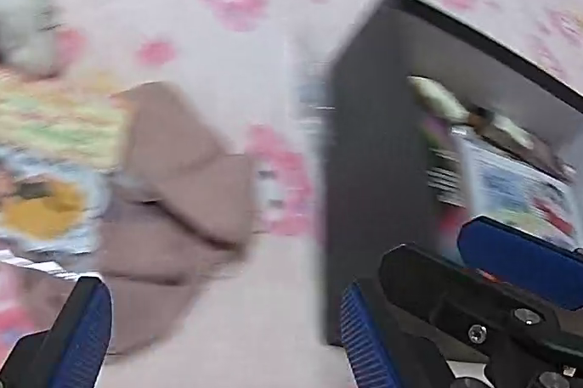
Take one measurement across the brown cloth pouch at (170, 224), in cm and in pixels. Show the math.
Actual size ≈ 8.2 cm
Opposite edges: (107, 212), (248, 240)
Size in the image = √((248 − 107)² + (240 − 212)²) = 144 px
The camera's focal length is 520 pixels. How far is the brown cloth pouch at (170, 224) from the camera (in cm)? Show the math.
Distance = focal length × actual size ÷ size in the image = 520 × 8.2 ÷ 144 = 29.6 cm
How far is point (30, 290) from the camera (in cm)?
24.9
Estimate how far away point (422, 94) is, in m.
0.414
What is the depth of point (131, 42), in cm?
36.5
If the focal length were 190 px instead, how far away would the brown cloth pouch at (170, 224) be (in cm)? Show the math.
Distance = focal length × actual size ÷ size in the image = 190 × 8.2 ÷ 144 = 10.8 cm
